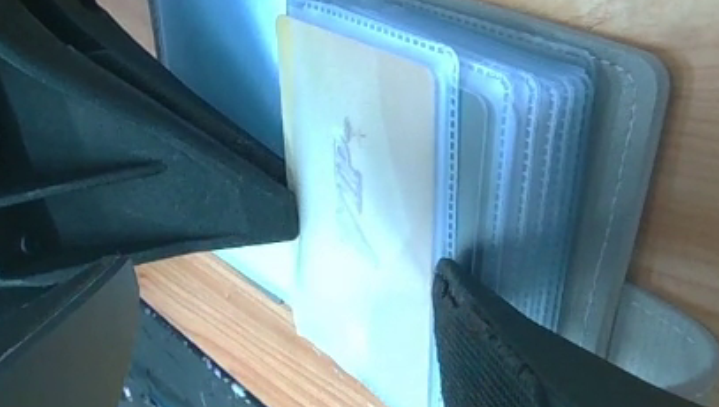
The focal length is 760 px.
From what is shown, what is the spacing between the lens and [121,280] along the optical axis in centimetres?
13.4

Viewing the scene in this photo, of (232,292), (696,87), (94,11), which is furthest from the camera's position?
(232,292)

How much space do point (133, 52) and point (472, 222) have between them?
10.4 centimetres

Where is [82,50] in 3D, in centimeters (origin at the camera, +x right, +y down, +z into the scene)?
(-7.1, -3.9, 18.7)

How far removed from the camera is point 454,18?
5.67 inches

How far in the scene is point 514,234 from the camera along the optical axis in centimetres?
13.7

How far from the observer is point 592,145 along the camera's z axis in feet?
0.425

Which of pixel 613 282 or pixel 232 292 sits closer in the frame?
pixel 613 282

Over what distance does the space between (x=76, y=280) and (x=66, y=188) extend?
66 mm

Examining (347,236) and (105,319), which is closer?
(105,319)

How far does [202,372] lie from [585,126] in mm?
270

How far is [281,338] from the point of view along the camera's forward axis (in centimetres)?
27.0

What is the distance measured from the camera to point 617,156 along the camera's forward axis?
0.417 ft

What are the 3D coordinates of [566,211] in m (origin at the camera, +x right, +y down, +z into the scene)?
(0.035, 0.001, 0.134)

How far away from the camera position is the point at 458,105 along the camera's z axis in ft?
0.436

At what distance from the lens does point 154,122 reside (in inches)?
7.08

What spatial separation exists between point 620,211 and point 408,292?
0.162ft

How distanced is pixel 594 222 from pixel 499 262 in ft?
0.059

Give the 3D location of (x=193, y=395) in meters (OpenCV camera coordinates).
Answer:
(-0.085, 0.097, 0.384)

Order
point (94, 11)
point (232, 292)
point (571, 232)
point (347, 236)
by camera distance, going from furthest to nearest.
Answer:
point (232, 292) → point (94, 11) → point (347, 236) → point (571, 232)

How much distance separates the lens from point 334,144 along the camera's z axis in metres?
0.168

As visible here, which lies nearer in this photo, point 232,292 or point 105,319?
point 105,319

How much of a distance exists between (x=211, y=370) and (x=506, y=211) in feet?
0.794
